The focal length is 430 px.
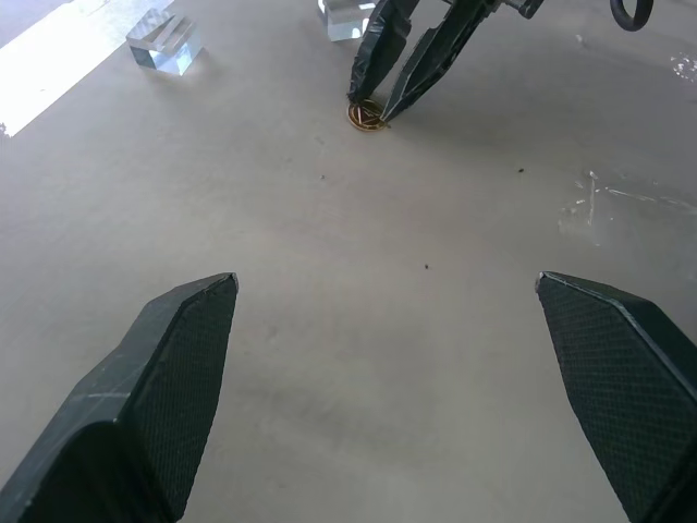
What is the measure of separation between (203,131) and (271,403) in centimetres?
14.3

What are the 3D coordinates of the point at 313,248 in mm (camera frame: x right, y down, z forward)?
(-16, -5, 187)

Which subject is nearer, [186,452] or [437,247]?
[186,452]

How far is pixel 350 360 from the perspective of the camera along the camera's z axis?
16.4cm

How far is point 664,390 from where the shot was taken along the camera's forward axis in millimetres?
61

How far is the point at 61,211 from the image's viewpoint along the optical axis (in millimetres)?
187

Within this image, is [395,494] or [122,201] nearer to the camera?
[395,494]

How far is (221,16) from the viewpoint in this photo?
0.867 ft

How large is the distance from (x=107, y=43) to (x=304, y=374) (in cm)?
22.9

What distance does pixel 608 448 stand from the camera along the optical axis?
0.242 ft

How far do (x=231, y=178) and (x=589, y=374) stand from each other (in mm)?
172

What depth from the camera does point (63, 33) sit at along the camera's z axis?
249mm

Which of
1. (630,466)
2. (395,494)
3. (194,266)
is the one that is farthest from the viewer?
(194,266)

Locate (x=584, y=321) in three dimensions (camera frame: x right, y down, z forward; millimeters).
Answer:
(46, 12, 82)

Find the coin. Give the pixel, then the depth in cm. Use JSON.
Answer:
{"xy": [368, 113], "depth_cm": 23.1}

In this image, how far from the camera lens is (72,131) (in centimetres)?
21.2

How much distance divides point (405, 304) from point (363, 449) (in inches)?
2.33

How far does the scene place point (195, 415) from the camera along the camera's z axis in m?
0.074
